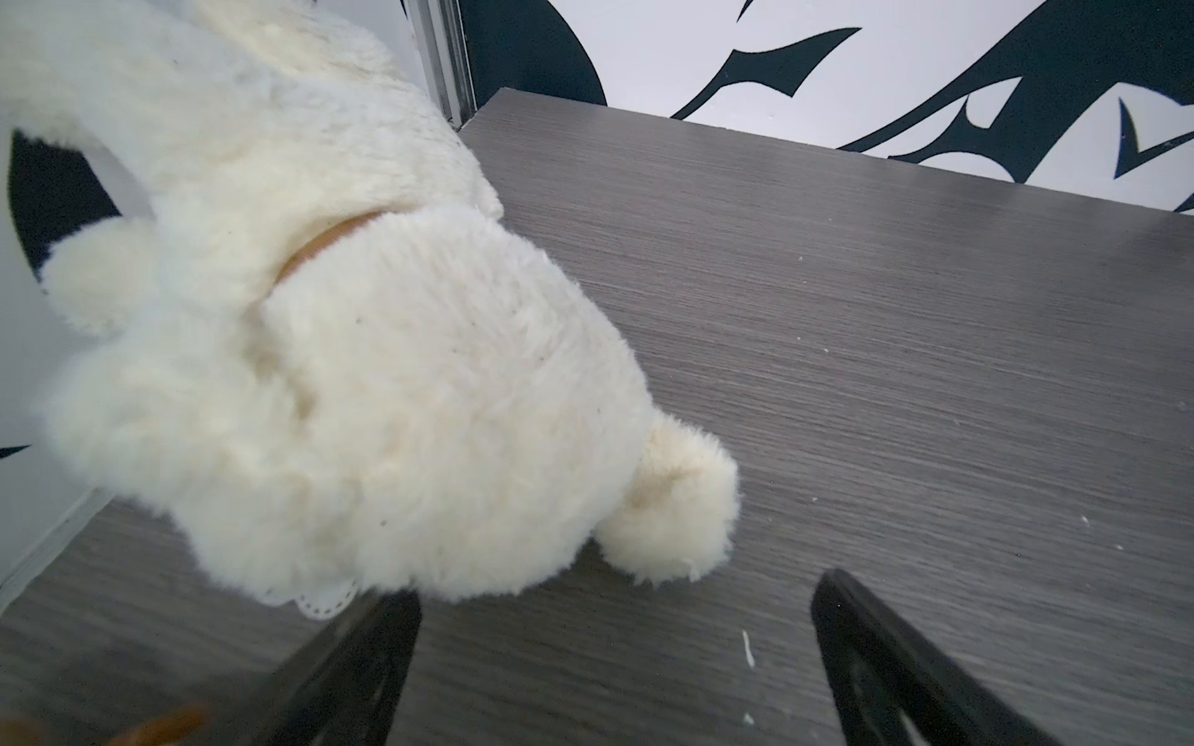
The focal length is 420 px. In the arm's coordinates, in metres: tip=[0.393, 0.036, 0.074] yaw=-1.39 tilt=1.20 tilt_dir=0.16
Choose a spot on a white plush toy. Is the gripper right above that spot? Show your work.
White plush toy: pixel (354, 386)
Where the gripper would land: (592, 649)
Gap right in the image ≈ -0.052 m
Gap up in the image ≈ 0.026 m
Image right, in the arm's axes = (cos(yaw), sin(yaw)) = (cos(-1.39), sin(-1.39)) = (0.180, -0.984)
Image up, in the arm's axes = (-sin(yaw), cos(yaw)) = (0.984, 0.180)
Move = gap right * image right + gap up * image up = -0.052 * (0.180, -0.984) + 0.026 * (0.984, 0.180) = (0.016, 0.056) m
New position = tip + move = (0.393, 0.036) + (0.016, 0.056) = (0.409, 0.092) m
Distance to move = sqrt(0.016^2 + 0.056^2) = 0.058 m
Lined up (within 0.02 m)? 0.058 >= 0.02, so no
